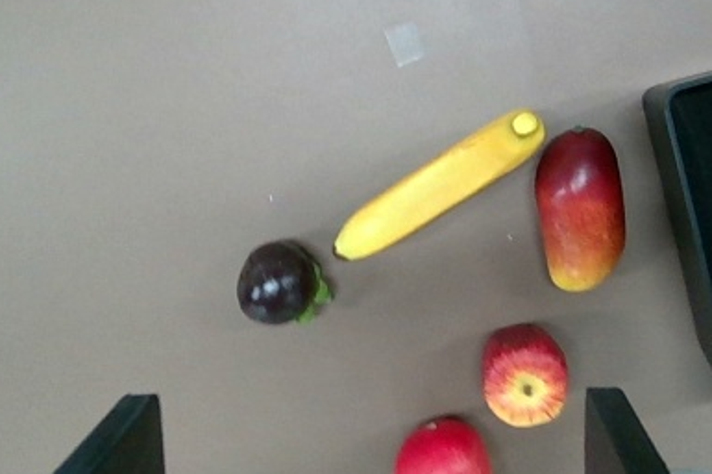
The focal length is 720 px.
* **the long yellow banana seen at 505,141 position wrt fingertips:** right 68 millimetres, up 28 millimetres and forward 347 millimetres
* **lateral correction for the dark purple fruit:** left
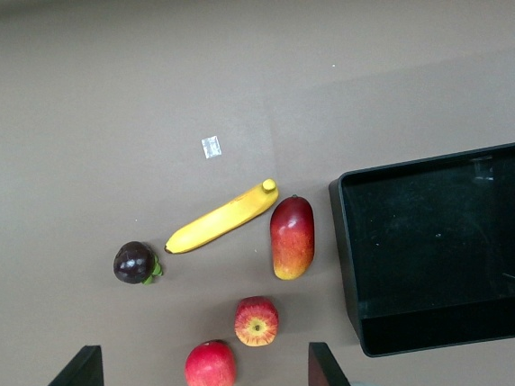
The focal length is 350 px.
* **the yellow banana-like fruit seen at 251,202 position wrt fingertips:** right 40 millimetres, up 57 millimetres and forward 330 millimetres
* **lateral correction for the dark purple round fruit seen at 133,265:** left
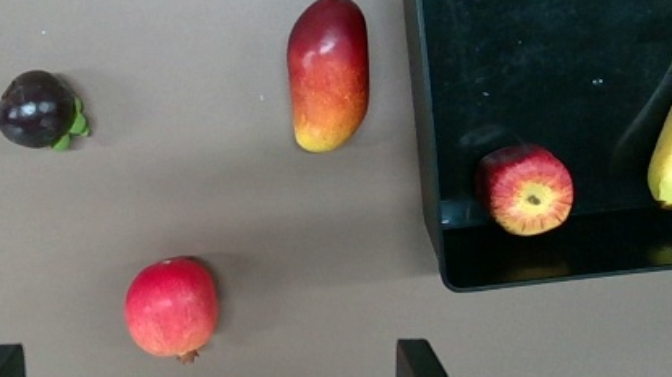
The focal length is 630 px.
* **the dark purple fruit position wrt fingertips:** left 157 millimetres, up 40 millimetres and forward 326 millimetres
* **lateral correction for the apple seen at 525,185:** right
